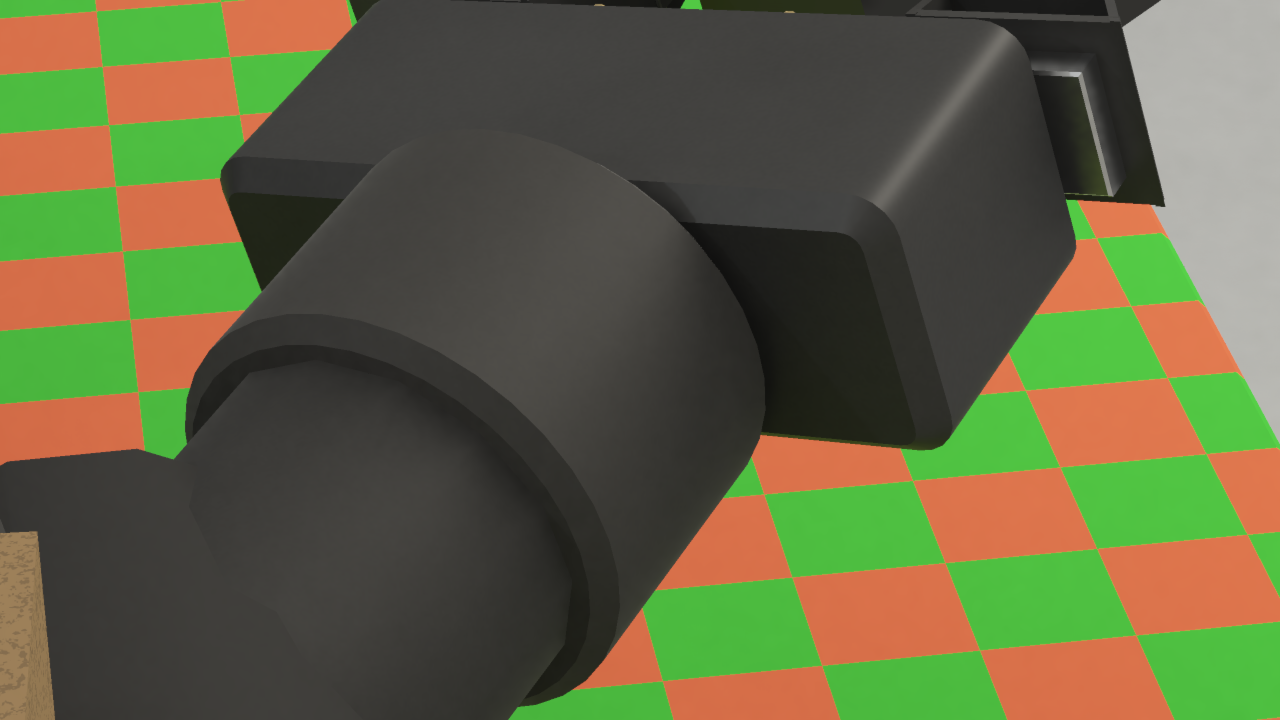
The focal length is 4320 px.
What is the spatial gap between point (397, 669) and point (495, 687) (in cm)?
2.2

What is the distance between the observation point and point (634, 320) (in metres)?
0.59

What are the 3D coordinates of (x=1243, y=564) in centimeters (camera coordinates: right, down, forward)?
(12.0, 4.1, 85.9)

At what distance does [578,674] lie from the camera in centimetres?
60.0

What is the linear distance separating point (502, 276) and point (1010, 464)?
0.32 meters

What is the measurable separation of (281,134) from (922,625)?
0.23m

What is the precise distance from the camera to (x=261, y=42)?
3.483 ft

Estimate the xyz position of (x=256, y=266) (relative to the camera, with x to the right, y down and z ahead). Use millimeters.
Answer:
(-58, -14, 658)

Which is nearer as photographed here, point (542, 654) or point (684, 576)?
point (542, 654)

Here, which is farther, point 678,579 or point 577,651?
point 678,579

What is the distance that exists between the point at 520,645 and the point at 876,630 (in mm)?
271

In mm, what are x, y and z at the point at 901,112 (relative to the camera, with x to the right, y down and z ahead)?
(37, -35, 608)

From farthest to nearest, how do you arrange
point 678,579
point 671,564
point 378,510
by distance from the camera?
1. point 678,579
2. point 671,564
3. point 378,510

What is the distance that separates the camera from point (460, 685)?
1.854 feet

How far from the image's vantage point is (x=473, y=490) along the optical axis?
0.57 m

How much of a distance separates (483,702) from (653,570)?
0.04 m

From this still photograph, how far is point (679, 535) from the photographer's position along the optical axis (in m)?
0.60

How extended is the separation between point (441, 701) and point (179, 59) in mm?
513

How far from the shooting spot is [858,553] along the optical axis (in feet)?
2.83

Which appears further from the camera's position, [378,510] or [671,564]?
[671,564]

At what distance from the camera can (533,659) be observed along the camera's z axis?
0.58m

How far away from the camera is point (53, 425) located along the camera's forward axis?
90.8 centimetres

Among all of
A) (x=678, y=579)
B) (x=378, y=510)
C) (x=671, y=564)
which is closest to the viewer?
(x=378, y=510)
